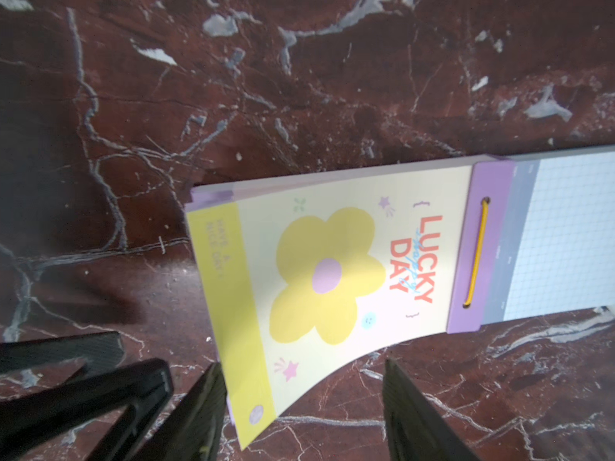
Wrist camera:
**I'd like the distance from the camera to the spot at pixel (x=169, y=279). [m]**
approx. 0.139 m

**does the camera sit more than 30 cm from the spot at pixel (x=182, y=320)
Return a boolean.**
false

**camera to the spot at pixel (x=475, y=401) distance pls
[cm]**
approx. 20.7 cm

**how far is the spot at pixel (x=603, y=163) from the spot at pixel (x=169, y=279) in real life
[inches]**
approx. 9.0 in

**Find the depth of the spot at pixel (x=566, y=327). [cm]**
approx. 19.0 cm

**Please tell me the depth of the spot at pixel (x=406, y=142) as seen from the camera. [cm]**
approx. 12.7 cm

